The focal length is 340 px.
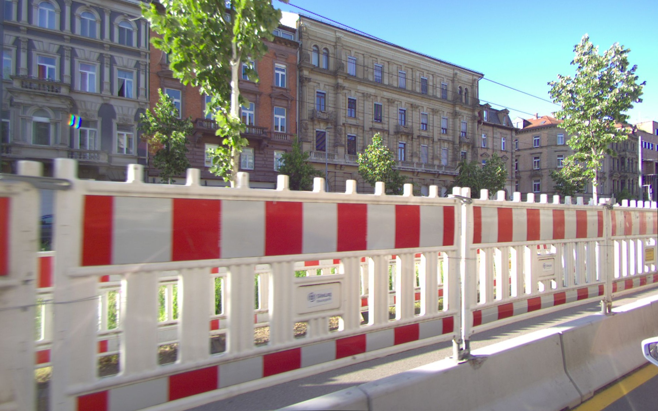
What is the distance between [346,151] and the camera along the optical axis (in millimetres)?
38343

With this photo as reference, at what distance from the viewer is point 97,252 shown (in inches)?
117

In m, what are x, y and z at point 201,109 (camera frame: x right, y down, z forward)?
(-1.81, -1.32, 4.69)

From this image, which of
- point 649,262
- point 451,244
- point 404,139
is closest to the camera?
point 451,244

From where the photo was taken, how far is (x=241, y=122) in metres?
4.26

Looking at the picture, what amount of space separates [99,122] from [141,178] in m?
4.49

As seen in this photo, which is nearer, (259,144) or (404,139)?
(259,144)

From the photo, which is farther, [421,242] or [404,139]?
[404,139]

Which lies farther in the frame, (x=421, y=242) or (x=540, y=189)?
(x=540, y=189)

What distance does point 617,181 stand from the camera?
211ft

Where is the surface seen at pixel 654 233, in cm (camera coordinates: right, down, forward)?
(393, 29, 411)

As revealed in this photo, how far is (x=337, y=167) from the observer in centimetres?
3321

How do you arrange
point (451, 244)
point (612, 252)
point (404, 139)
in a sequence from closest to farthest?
point (451, 244) → point (612, 252) → point (404, 139)

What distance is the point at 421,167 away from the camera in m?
38.1

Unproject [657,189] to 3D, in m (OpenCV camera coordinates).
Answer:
(65.74, -3.57, 68.00)

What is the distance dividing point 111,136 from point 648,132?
321 feet

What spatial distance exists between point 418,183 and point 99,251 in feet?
125

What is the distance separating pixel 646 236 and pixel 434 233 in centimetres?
373

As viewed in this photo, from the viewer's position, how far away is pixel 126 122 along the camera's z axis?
2461 cm

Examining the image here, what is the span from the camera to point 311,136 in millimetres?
32131

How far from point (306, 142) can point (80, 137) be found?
62.2ft

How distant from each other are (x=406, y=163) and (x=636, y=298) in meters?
31.9

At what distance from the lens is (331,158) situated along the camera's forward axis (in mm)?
32258
